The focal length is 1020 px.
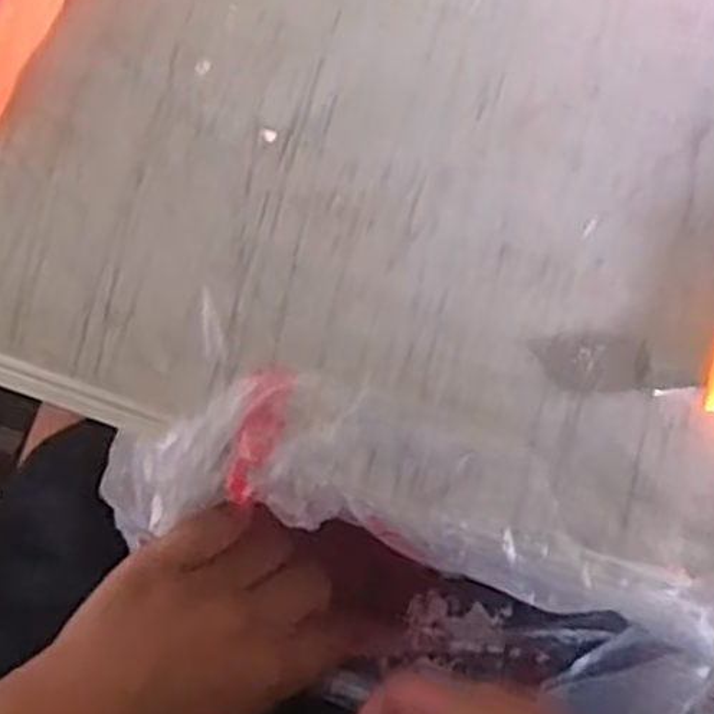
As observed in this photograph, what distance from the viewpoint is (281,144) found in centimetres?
37.8

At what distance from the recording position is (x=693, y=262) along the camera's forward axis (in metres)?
0.361

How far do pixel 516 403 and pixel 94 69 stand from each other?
0.205 metres

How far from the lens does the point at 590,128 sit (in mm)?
374

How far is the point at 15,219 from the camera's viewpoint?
1.222 ft

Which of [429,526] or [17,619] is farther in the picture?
[17,619]

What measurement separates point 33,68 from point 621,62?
8.91 inches

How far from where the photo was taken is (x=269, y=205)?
0.373 m

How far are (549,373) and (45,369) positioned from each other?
177 millimetres

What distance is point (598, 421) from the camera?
1.154ft

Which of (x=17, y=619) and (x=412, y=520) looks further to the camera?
(x=17, y=619)

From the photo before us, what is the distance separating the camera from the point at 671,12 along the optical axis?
38.2 centimetres

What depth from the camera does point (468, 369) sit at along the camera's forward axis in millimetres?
358

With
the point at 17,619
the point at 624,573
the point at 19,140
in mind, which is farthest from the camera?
the point at 17,619

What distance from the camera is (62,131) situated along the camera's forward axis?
381 millimetres

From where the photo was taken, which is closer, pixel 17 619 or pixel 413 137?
pixel 413 137

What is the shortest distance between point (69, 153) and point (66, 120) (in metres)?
0.014

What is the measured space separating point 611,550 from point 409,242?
0.412 ft

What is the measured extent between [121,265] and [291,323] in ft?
0.217

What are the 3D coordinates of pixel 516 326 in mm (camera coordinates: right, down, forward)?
(56, -12, 359)

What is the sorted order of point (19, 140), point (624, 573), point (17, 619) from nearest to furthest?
point (624, 573)
point (19, 140)
point (17, 619)

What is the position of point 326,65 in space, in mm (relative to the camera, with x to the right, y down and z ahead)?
(-12, -114, 386)

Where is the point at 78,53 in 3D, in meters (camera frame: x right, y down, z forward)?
(-0.109, -0.119, 0.388)
